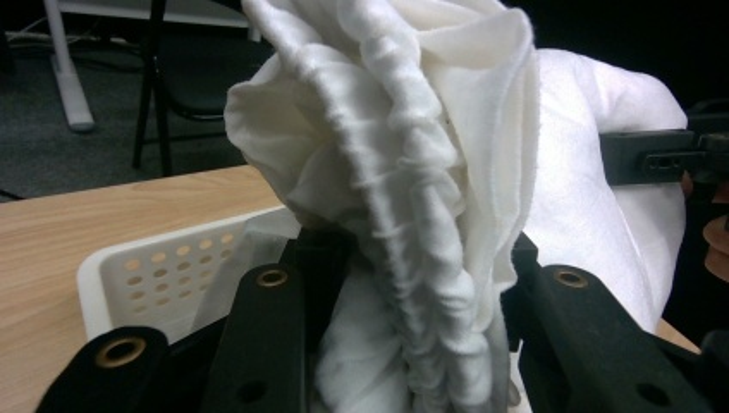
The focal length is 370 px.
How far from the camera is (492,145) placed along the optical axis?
63 millimetres

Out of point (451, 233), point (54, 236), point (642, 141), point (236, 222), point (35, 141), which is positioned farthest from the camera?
point (35, 141)

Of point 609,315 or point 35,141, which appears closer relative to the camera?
point 609,315

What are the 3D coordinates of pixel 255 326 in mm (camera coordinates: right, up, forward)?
(-17, -20, 61)

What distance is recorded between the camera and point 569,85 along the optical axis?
0.501 ft

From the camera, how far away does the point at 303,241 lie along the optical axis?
8.3 cm

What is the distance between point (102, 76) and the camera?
5.062 ft

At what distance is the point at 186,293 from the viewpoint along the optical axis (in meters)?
0.27

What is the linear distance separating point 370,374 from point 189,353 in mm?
33

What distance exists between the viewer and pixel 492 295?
2.73 inches

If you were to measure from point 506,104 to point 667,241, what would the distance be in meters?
0.17

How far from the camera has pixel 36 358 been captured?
9.33 inches

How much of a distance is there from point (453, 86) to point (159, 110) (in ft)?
3.03

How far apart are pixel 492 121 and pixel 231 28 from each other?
6.071 ft

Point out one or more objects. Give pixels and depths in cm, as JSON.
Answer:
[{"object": "gathered fabric", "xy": [413, 224], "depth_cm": 6.5}]

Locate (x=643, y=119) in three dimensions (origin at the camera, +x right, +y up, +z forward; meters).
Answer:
(0.129, 0.039, 0.169)

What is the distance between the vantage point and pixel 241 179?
0.42m

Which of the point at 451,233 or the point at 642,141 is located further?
the point at 642,141
